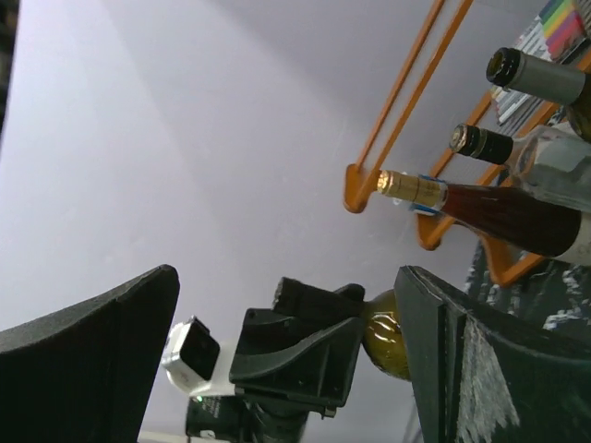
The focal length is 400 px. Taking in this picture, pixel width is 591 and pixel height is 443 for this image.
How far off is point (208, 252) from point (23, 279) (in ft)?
1.187

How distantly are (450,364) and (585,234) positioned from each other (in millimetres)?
427

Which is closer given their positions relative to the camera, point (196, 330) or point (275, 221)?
point (196, 330)

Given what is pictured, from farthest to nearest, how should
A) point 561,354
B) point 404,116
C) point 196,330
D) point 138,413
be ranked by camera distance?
point 404,116 → point 196,330 → point 138,413 → point 561,354

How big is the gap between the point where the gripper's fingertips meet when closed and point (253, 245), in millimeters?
662

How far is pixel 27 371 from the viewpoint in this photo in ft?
0.224

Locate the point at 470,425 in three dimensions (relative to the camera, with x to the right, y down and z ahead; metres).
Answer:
(0.038, 0.044, 0.085)

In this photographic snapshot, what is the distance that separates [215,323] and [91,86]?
20.22 inches

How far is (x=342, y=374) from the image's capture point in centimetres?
32.1

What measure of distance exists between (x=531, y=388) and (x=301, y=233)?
2.449 ft

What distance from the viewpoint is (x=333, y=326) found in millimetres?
312

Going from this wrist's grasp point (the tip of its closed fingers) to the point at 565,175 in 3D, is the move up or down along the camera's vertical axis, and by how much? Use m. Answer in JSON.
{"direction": "up", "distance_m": 0.063}

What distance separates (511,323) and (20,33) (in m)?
0.917

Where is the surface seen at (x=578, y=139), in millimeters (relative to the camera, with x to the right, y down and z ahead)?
(259, -75, 355)

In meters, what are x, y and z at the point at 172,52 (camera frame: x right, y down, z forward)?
(-0.228, -0.314, 0.749)

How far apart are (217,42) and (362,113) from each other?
0.304 m

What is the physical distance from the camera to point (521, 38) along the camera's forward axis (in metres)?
0.499

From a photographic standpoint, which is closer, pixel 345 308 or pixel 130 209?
pixel 345 308

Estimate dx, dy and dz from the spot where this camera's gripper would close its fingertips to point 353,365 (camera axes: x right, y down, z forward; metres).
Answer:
(0.050, 0.097, 0.170)

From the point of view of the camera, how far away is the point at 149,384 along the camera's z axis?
0.122 metres

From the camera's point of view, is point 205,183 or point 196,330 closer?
point 196,330

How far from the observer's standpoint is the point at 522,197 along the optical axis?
16.56 inches

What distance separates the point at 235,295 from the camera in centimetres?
81.9

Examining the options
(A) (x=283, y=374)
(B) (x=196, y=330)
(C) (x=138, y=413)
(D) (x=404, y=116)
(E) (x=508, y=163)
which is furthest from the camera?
(D) (x=404, y=116)

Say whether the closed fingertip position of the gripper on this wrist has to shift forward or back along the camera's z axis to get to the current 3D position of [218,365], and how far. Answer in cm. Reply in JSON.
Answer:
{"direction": "forward", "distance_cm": 20.8}

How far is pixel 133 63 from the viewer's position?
0.749 metres

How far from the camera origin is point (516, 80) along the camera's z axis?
0.306m
